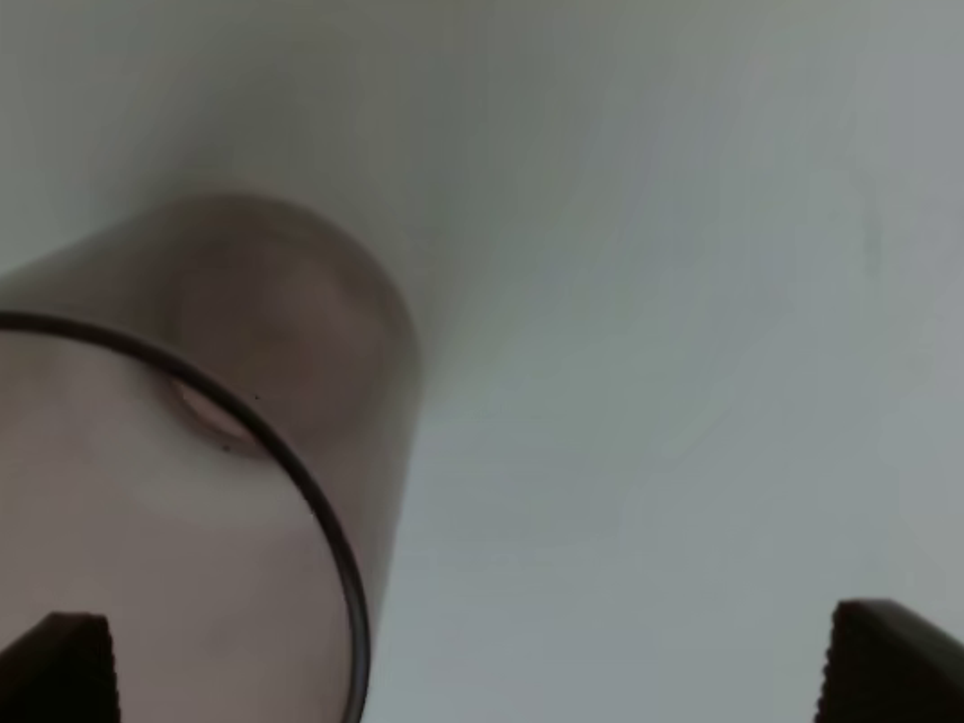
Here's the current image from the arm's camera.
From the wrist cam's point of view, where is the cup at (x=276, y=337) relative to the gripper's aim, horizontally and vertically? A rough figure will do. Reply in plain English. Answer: The planar move that aligns the end effector with the cup at (x=276, y=337) is 3 cm left and 2 cm up.
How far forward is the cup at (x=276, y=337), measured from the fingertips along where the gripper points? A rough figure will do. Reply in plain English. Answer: Counting only the direction the gripper points, the cup at (x=276, y=337) is ahead of the jaw tips by 6 cm.
